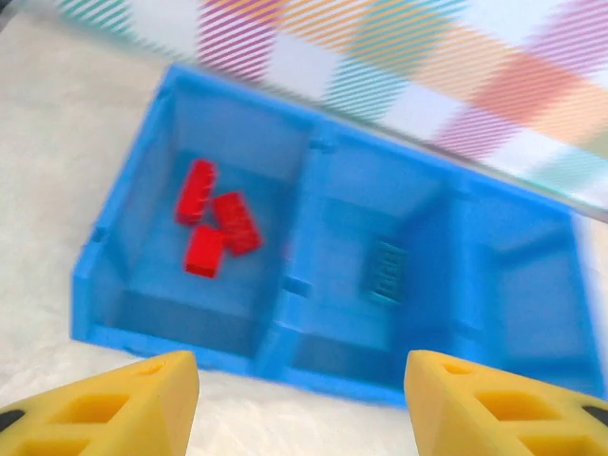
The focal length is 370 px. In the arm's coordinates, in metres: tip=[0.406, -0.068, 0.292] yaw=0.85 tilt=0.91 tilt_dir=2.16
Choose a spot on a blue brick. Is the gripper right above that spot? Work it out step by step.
Blue brick: at (384, 271)
Spot straight below the gripper: (204, 388)
Gap right in the picture ≈ 0.187 m
Gap up in the picture ≈ 0.122 m
Picture right, in the arm's axes = (cos(yaw), sin(yaw)) = (cos(0.85), sin(0.85)) = (0.660, 0.751)
Picture up, in the arm's axes = (-sin(yaw), cos(yaw)) = (-0.751, 0.660)
Move = gap right × picture right + gap up × picture up = 0.187 × (0.660, 0.751) + 0.122 × (-0.751, 0.660) = (0.032, 0.221) m
Goal = tip + move = (0.406, -0.068) + (0.032, 0.221) = (0.438, 0.153) m
Distance to move = √(0.032² + 0.221²) = 0.223 m
Lined up (within 0.02 m)? 0.223 ≥ 0.02, so no
